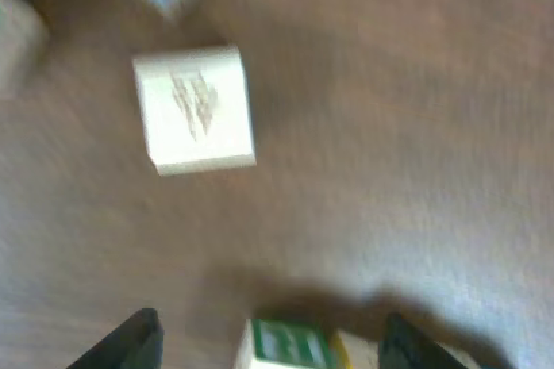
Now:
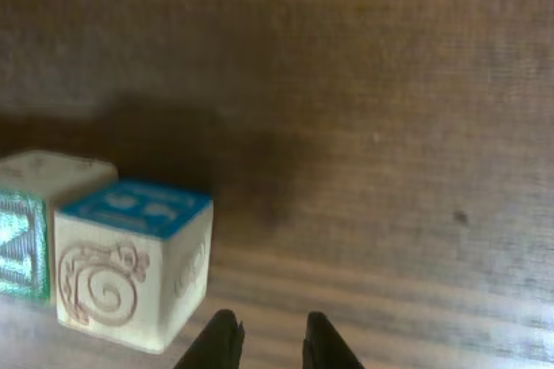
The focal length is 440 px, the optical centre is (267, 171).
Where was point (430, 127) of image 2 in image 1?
out of view
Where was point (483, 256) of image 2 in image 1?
out of view
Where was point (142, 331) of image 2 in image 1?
out of view
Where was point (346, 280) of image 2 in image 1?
out of view
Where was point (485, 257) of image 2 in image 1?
out of view
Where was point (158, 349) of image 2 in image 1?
out of view
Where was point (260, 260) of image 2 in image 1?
out of view
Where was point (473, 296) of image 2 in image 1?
out of view
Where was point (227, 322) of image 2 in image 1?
on the gripper
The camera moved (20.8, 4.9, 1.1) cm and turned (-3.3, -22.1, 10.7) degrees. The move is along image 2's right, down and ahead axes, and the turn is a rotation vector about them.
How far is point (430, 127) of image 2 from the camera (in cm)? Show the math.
Same point in image 1: out of view, so can't triangulate
Depth ~ 10.5 cm
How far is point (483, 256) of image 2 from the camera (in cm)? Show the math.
Same point in image 1: out of view, so can't triangulate
Depth ~ 10.9 cm
